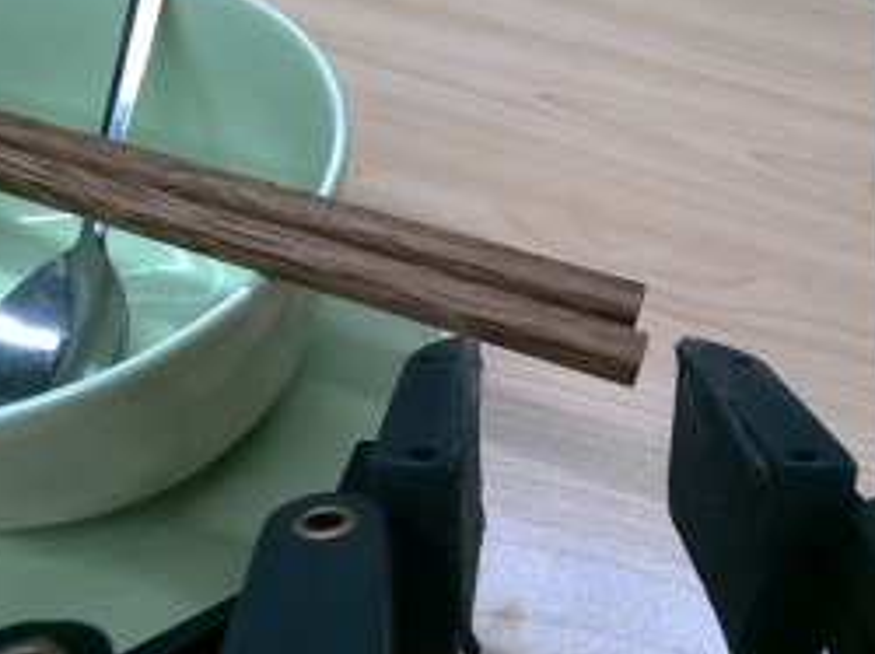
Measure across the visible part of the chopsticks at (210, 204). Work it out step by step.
Physical size ≈ 1.3 cm
Endpoints: (196, 251), (221, 171)
Size in the image = √((221 − 196)² + (251 − 171)²) = 84 px
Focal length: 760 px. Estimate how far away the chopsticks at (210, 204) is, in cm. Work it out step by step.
Distance from the camera = focal length × physical size / size in the image = 760 × 1.3 / 84 = 11.8 cm
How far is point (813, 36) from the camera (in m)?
0.307
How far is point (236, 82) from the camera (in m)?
0.165
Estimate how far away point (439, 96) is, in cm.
25.9
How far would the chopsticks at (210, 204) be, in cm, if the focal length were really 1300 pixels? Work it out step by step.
Distance from the camera = focal length × physical size / size in the image = 1300 × 1.3 / 84 = 20.1 cm
